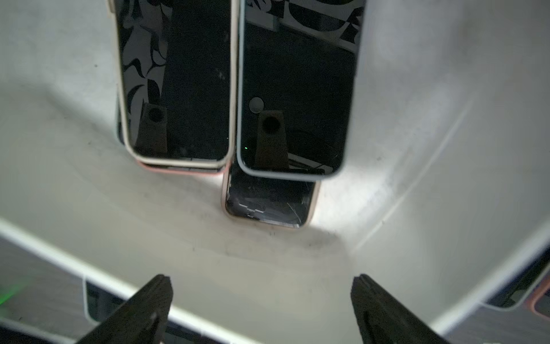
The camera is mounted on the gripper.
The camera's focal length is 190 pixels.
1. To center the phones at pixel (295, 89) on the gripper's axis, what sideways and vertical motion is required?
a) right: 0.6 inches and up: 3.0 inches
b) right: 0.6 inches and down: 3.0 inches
a)
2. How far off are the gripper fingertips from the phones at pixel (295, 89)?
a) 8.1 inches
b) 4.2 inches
b)
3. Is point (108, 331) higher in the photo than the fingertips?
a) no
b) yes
a)
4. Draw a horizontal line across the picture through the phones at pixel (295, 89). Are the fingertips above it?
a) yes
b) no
b)
